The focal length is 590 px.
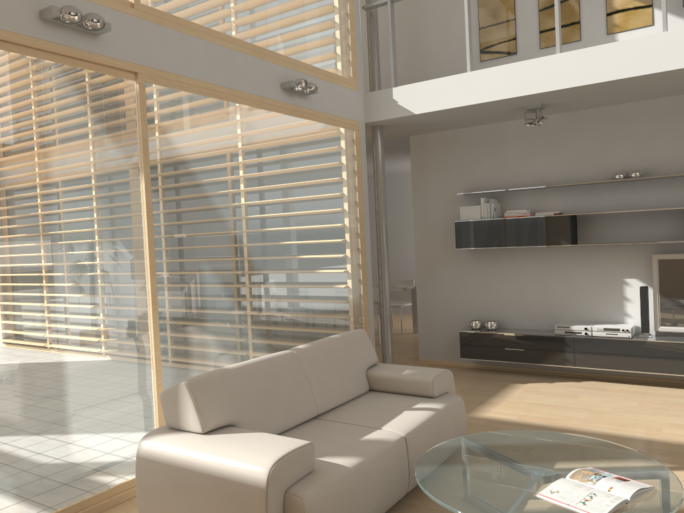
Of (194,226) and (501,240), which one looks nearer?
(194,226)

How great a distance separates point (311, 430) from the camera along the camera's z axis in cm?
345

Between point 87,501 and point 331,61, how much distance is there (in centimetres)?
415

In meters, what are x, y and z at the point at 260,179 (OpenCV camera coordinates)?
(-0.65, -0.61, 4.72)

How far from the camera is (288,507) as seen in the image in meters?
2.64

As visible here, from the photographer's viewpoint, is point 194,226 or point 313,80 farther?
point 313,80

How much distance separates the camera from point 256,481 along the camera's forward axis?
260 centimetres

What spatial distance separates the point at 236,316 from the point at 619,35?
4517mm

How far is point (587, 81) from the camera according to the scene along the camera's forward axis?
488cm

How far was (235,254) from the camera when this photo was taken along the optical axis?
446cm

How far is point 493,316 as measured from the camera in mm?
6563

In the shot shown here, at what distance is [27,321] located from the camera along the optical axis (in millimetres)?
3169

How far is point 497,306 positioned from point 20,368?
482 centimetres

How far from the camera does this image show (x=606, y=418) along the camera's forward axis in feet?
15.5

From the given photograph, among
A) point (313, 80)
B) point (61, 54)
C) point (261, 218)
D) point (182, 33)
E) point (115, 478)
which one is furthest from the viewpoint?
point (313, 80)

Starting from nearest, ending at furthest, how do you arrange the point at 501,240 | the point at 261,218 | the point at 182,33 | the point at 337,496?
the point at 337,496 < the point at 182,33 < the point at 261,218 < the point at 501,240

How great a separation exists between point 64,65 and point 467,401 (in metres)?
4.14

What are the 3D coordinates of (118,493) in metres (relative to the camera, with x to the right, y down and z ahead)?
(-1.36, 1.44, 3.60)

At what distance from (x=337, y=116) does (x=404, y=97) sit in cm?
71

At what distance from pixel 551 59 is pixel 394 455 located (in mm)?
3623

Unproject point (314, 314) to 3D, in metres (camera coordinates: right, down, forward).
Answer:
(-0.25, 0.51, 5.27)

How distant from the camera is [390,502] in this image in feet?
10.3

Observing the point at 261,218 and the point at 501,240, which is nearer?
the point at 261,218
